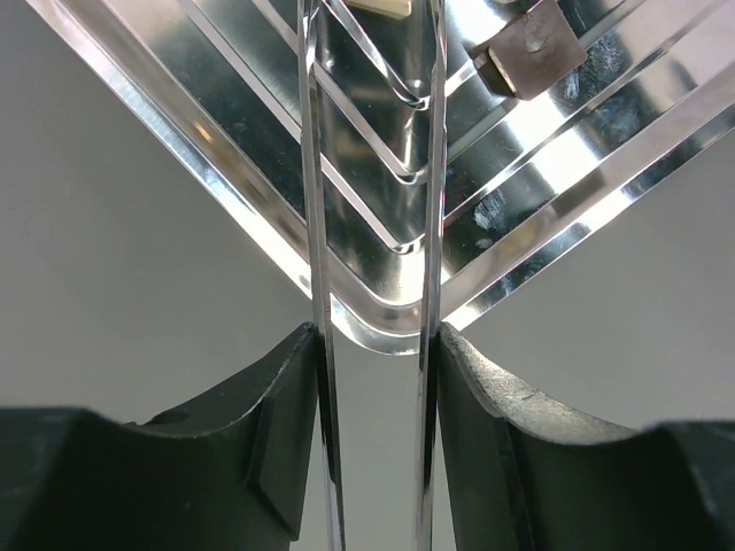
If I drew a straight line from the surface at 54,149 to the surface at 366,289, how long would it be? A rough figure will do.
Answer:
Around 146mm
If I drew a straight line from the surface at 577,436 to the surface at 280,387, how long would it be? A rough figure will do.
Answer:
Around 64mm
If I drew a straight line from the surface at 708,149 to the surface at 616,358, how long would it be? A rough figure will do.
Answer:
Around 105mm
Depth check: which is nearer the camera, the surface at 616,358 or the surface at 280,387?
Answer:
The surface at 280,387
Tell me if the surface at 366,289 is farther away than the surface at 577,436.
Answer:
Yes
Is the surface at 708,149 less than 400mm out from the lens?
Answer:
Yes
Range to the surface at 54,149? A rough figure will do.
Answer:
Around 186mm
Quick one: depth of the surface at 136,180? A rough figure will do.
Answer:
Around 191mm
